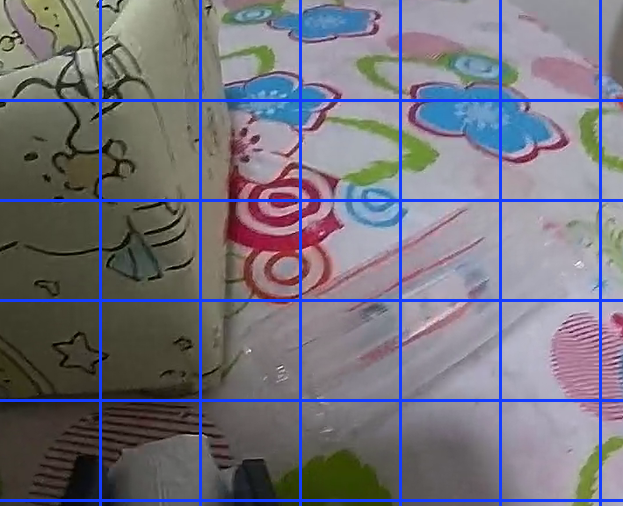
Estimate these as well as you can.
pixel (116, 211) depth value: 9.9 centimeters.
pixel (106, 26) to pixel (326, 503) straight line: 19.7 centimeters.
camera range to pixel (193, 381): 13.6 centimeters.
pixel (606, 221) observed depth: 19.5 centimeters.
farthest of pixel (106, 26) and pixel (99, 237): Pixel (106, 26).
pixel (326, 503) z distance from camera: 12.0 centimeters.
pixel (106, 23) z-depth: 20.2 centimeters.
